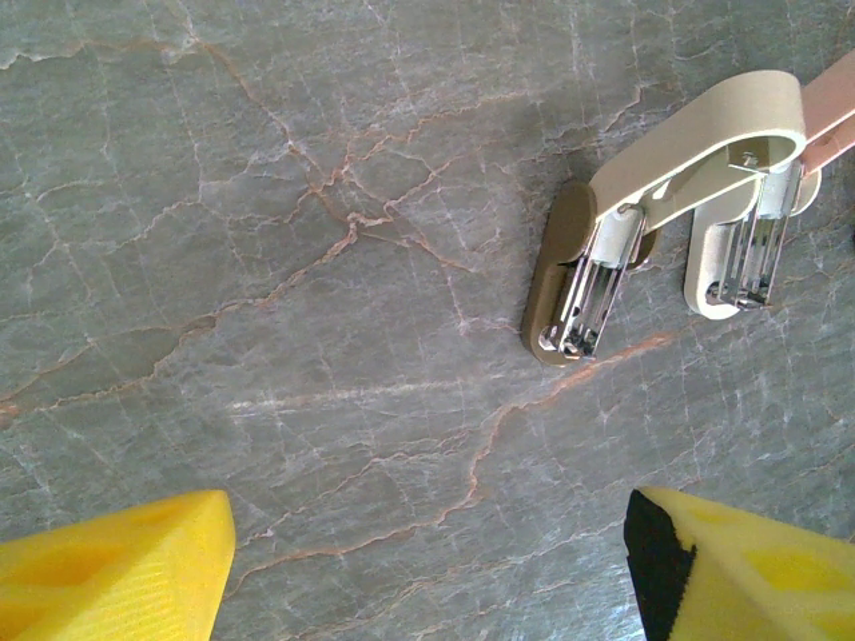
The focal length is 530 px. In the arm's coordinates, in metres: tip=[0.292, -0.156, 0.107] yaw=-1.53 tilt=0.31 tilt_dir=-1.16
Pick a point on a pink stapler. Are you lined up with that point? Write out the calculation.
Pink stapler: at (748, 254)
Spot straight below the gripper: (349, 335)
Gap right in the picture ≈ 0.142 m
Gap up in the picture ≈ 0.021 m
Picture right, in the arm's axes = (cos(yaw), sin(yaw)) = (cos(-1.53), sin(-1.53)) = (0.041, -0.999)
Picture up, in the arm's axes = (-sin(yaw), cos(yaw)) = (0.999, 0.041)
Move = gap right × picture right + gap up × picture up = 0.142 × (0.041, -0.999) + 0.021 × (0.999, 0.041) = (0.027, -0.141) m
Target = tip + move = (0.292, -0.156) + (0.027, -0.141) = (0.319, -0.297) m
Distance to move = √(0.027² + (-0.141)²) = 0.144 m
Lined up (within 0.02 m)? 0.144 ≥ 0.02, so no
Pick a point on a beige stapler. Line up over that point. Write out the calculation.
Beige stapler: at (601, 254)
Spot straight below the gripper: (349, 335)
Gap right in the picture ≈ 0.081 m
Gap up in the picture ≈ 0.026 m
Picture right, in the arm's axes = (cos(yaw), sin(yaw)) = (cos(-1.53), sin(-1.53)) = (0.041, -0.999)
Picture up, in the arm's axes = (-sin(yaw), cos(yaw)) = (0.999, 0.041)
Move = gap right × picture right + gap up × picture up = 0.081 × (0.041, -0.999) + 0.026 × (0.999, 0.041) = (0.029, -0.080) m
Target = tip + move = (0.292, -0.156) + (0.029, -0.080) = (0.321, -0.236) m
Distance to move = √(0.029² + (-0.080)²) = 0.085 m
Lined up before moving (within 0.02 m)? 0.085 ≥ 0.02, so no
